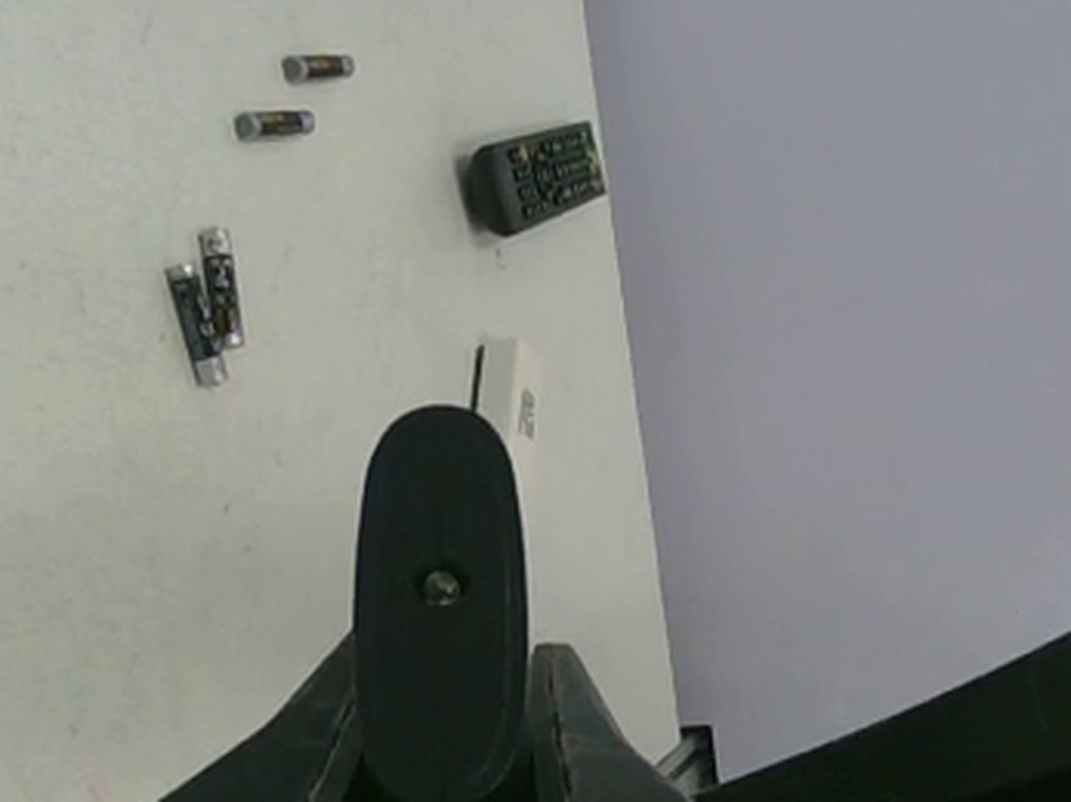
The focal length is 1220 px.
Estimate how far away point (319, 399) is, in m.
0.49
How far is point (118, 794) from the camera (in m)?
0.37
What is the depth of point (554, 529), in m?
0.68
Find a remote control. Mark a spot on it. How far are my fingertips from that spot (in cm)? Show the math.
Where the fingertips would meet: pixel (465, 659), depth ≈ 14.9 cm
Remote control: pixel (529, 180), depth ≈ 63.5 cm
Forward = object depth − fingertip depth = 63.5 − 14.9 = 48.6 cm
Right of the fingertips ≈ 1.7 cm
Down from the fingertips ≈ -19.5 cm
Total distance = √(forward² + right² + down²) = √(48.6² + 1.7² + (-19.5)²) = 52.4 cm
